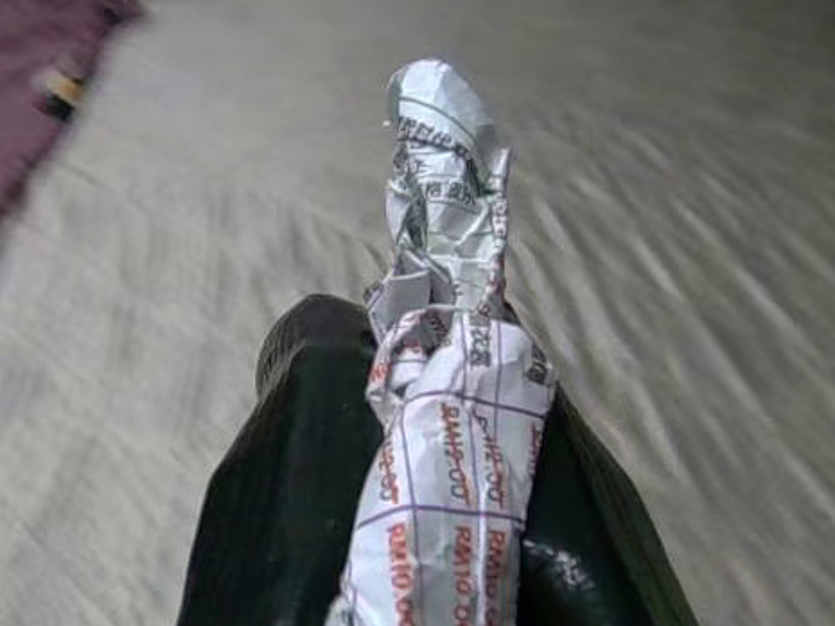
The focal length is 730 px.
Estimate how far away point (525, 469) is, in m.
0.062
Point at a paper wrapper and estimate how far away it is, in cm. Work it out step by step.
Pixel: (474, 363)
Endpoints: (368, 380), (550, 401)
Apparent size = √((550 - 368)² + (401 - 380)²) = 183 px
Physical size ≈ 1.6 cm
Distance = focal length · physical size / apparent size = 730 · 1.6 / 183 = 6.4 cm
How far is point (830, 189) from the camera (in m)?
0.735
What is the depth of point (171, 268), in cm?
66.8
